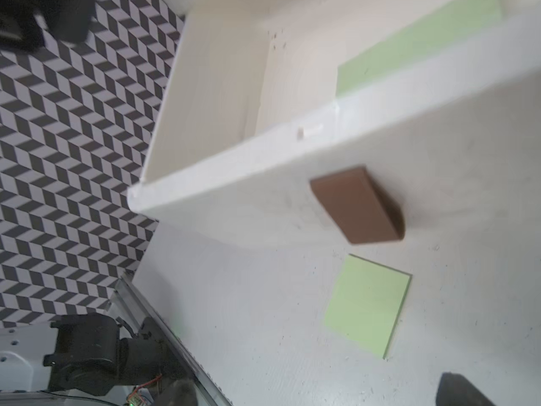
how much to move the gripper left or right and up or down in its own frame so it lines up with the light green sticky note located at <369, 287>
right by 7.3 cm / down by 9.3 cm

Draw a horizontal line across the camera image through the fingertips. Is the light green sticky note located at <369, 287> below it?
no

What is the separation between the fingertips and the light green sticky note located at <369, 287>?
20.5 cm

